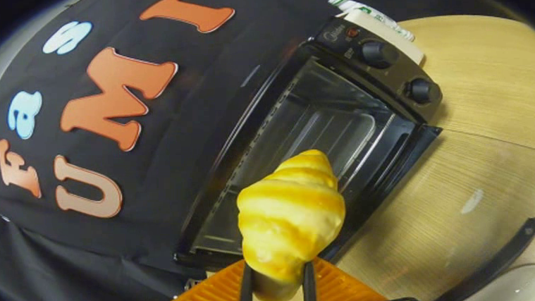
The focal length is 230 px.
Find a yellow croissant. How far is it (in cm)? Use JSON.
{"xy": [291, 206], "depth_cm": 12.2}
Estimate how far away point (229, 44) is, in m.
0.626
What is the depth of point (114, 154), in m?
0.710
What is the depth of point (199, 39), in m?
0.593
